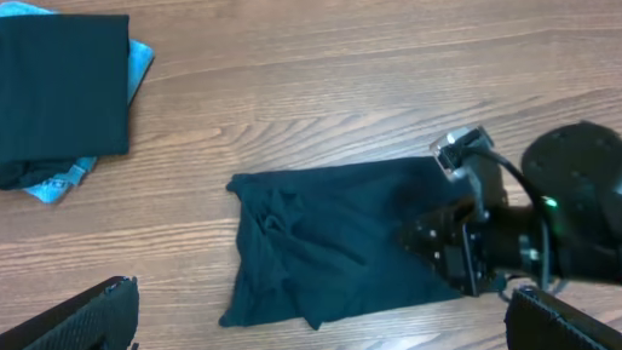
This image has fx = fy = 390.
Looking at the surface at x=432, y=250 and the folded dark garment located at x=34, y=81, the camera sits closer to the surface at x=432, y=250.
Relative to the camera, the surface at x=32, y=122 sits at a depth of 44.9 centimetres.
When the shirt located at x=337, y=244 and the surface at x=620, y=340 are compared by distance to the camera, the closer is the surface at x=620, y=340.
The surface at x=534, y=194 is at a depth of 25.2 centimetres.
